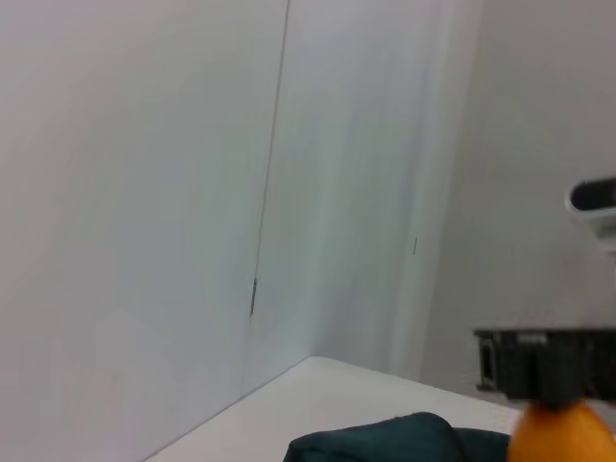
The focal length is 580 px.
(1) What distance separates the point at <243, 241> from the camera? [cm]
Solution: 62.2 cm
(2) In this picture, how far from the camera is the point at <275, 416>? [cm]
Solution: 67.1 cm
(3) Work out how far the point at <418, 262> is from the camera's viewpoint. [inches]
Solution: 55.9 in
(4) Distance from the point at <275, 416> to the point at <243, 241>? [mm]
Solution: 209 mm
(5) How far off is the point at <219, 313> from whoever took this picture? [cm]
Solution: 60.8 cm
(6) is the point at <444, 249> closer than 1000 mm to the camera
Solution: no
